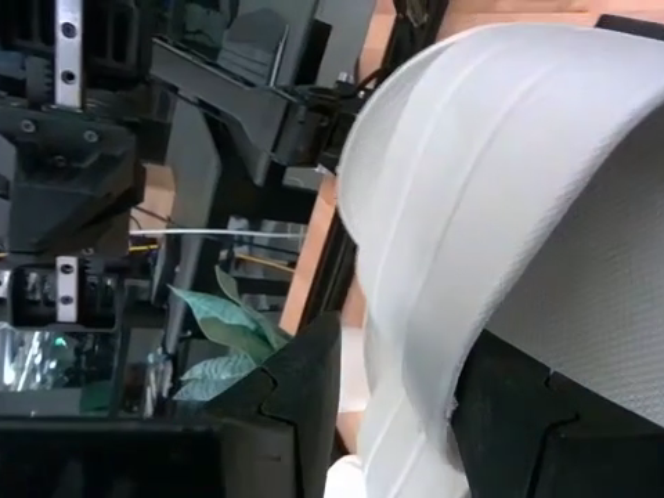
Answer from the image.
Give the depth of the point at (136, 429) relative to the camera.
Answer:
about 3.6 centimeters
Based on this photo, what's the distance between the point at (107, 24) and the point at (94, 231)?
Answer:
about 10.0 centimeters
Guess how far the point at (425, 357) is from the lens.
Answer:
about 9.5 centimeters
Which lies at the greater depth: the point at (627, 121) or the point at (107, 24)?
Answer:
the point at (107, 24)
